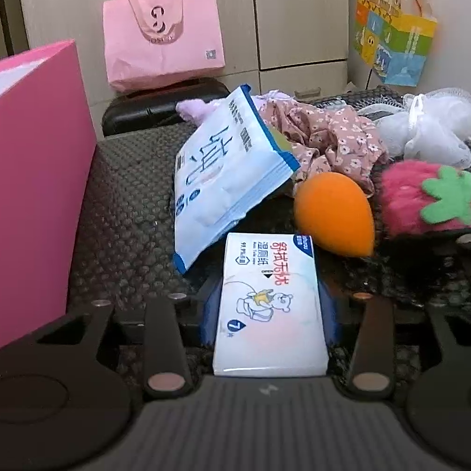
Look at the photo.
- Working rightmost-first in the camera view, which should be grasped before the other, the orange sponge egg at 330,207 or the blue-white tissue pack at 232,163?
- The orange sponge egg.
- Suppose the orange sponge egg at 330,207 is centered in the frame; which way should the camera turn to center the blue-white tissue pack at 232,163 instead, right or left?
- Left.
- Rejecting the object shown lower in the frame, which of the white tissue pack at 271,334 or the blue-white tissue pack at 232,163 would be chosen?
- The blue-white tissue pack.
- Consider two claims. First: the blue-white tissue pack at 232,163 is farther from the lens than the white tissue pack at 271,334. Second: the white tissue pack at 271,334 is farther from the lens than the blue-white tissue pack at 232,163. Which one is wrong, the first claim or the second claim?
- The second claim.
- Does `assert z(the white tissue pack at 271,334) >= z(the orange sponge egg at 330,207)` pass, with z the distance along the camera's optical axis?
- No.
